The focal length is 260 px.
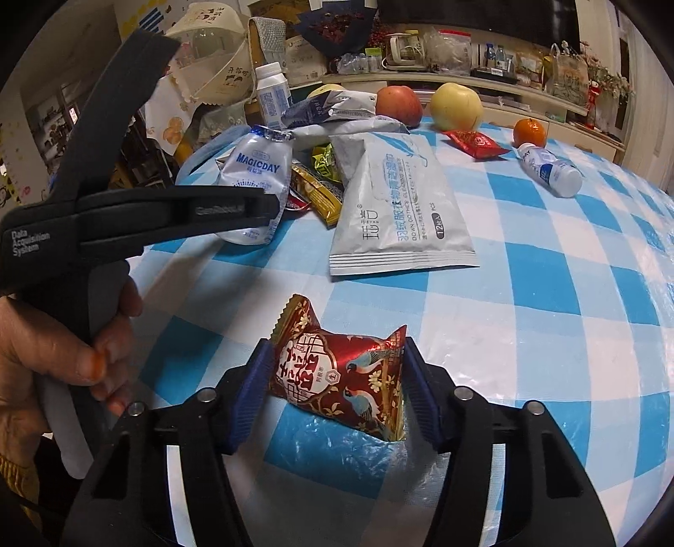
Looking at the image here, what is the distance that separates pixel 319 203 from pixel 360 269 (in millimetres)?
76

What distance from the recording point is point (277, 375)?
0.11 meters

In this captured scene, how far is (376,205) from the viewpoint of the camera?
161 millimetres

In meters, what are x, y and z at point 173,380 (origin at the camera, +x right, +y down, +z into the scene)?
(-0.103, 0.064, 0.129)

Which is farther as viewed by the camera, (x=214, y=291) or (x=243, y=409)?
(x=214, y=291)

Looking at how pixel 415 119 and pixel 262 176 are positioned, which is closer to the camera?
pixel 262 176

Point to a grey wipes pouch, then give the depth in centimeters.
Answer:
[396,202], 16.4 centimeters

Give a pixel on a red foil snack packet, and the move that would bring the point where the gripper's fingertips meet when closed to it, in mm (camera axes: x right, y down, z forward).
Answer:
[341, 374], offset (0, 3, -28)

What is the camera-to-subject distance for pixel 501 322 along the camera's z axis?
4.86 inches

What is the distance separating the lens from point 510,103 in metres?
0.87

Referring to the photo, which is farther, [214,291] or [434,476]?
[214,291]

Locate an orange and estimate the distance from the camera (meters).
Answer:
(528, 131), 0.233 meters

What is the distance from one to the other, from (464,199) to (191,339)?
9.40 inches

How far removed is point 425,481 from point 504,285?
0.12 metres

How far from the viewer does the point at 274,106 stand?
33.2 cm

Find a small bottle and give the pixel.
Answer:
[552,168]

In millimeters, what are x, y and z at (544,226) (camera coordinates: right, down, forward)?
(172, -44, 165)

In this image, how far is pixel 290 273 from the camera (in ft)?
0.57

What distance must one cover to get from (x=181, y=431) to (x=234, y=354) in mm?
87

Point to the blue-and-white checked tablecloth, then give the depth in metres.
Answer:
(547,294), 0.127 metres

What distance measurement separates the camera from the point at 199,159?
1.299 ft

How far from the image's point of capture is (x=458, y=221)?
160mm
